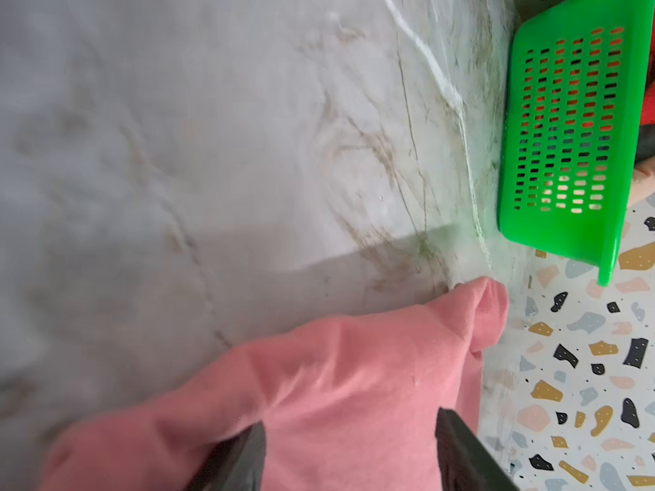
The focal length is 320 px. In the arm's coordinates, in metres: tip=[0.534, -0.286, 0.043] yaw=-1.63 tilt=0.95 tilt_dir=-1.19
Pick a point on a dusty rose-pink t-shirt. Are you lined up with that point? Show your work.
Dusty rose-pink t-shirt: pixel (343, 369)
Going straight down, the gripper lands at: (304, 411)
Offset right in the picture: about 0.016 m
Offset up in the picture: about 0.009 m
Picture right, in the arm's axes = (cos(yaw), sin(yaw)) = (cos(-1.63), sin(-1.63)) = (-0.059, -0.998)
Picture up, in the arm's axes = (-sin(yaw), cos(yaw)) = (0.998, -0.059)
Move = offset right * picture right + offset up * picture up = 0.016 * (-0.059, -0.998) + 0.009 * (0.998, -0.059) = (0.008, -0.016) m
New position = tip + move = (0.534, -0.286) + (0.008, -0.016) = (0.542, -0.302) m
Length of the move = sqrt(0.008^2 + (-0.016)^2) = 0.018 m
Lined up (within 0.02 m)? 0.018 < 0.02, so yes
